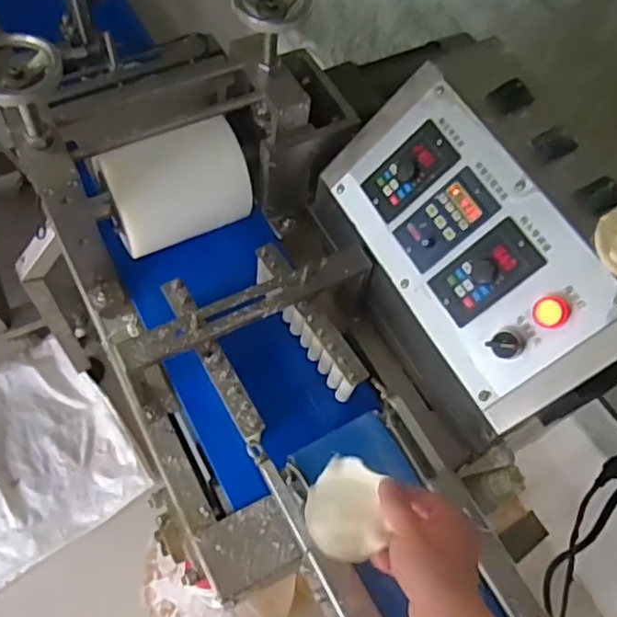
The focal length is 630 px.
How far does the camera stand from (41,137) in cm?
58.4

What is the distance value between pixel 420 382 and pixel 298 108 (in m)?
0.330

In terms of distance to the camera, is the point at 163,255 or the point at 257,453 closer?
the point at 257,453

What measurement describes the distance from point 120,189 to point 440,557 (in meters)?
0.481

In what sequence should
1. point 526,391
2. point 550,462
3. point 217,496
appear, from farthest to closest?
1. point 550,462
2. point 217,496
3. point 526,391

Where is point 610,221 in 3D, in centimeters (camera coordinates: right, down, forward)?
(26.4, -7.6, 56.1)

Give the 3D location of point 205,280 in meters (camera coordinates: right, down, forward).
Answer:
(-0.128, -0.034, 0.783)

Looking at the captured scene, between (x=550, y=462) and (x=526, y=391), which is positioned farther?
(x=550, y=462)

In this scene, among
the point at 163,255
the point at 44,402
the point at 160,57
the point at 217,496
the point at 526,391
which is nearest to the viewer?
the point at 526,391

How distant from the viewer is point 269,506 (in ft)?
2.130

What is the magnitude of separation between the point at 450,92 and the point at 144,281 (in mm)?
400

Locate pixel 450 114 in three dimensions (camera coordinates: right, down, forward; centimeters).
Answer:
(14.1, -19.3, 63.5)

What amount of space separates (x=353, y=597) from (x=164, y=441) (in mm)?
252

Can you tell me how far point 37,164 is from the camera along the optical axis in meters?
0.595

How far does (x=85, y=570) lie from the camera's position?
1.335 metres

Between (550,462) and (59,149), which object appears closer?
(59,149)

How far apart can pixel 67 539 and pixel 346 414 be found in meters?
0.916

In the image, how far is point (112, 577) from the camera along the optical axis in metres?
1.339

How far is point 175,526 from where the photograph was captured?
0.646m

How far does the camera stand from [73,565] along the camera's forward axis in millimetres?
1332

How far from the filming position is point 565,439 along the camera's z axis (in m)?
1.218

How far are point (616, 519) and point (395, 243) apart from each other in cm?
79.1

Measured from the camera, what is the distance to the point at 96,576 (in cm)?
133.8
